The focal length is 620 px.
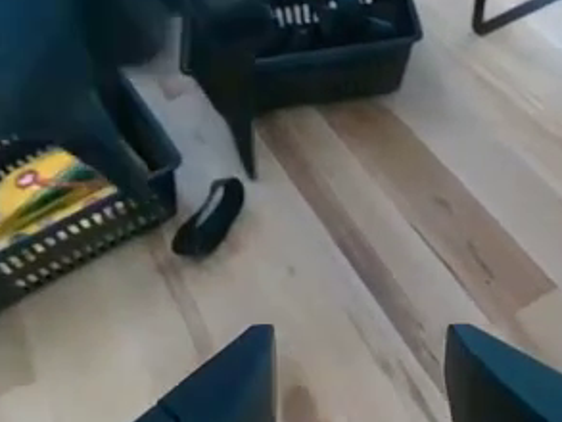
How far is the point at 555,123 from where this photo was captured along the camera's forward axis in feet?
1.307

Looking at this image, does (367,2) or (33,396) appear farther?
(367,2)

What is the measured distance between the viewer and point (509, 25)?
465mm

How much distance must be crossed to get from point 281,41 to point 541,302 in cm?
24.5

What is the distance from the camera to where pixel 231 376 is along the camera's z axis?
8.1cm

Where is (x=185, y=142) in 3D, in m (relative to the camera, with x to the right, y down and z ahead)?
(-0.066, -0.047, 0.440)

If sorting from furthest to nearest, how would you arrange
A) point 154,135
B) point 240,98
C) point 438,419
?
point 154,135, point 438,419, point 240,98

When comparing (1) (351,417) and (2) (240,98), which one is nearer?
(2) (240,98)

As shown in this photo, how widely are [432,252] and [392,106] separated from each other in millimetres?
124

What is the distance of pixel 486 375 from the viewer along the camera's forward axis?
8.3cm

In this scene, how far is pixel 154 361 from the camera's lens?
337 millimetres

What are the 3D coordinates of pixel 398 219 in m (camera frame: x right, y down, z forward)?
(0.071, 0.005, 0.370)

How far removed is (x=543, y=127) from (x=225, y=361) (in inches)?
14.43

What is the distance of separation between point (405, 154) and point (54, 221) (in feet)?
0.723

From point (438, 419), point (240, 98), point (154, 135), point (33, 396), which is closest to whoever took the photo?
point (240, 98)

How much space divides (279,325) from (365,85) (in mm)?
181

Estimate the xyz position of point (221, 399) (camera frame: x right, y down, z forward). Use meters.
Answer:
(-0.007, 0.023, 0.074)

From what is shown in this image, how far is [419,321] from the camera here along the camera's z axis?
1.071ft

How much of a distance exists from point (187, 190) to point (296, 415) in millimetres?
171

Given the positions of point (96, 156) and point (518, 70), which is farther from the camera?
point (518, 70)

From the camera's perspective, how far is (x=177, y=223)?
395 mm

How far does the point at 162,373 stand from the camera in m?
0.332

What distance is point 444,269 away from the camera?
344 millimetres
